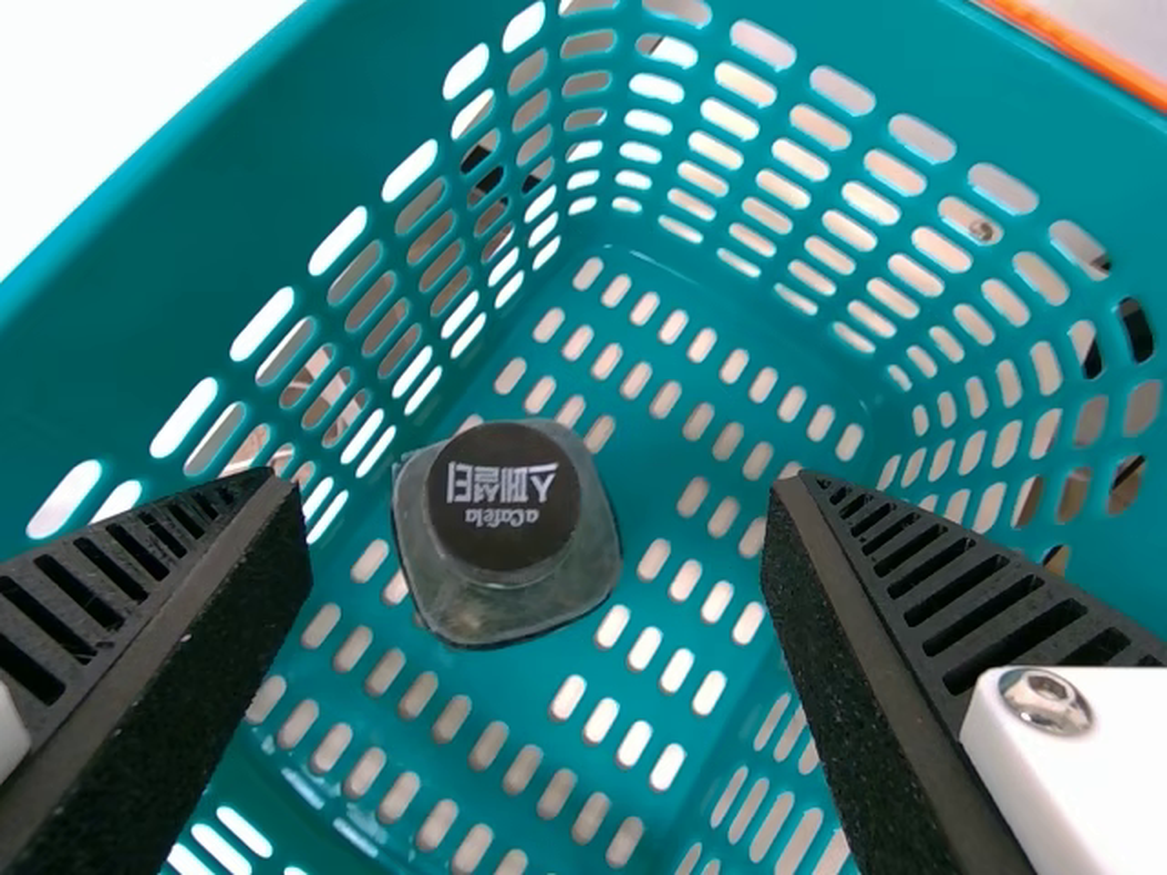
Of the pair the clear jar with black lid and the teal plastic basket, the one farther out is the teal plastic basket.
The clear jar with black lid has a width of 6.4 centimeters.
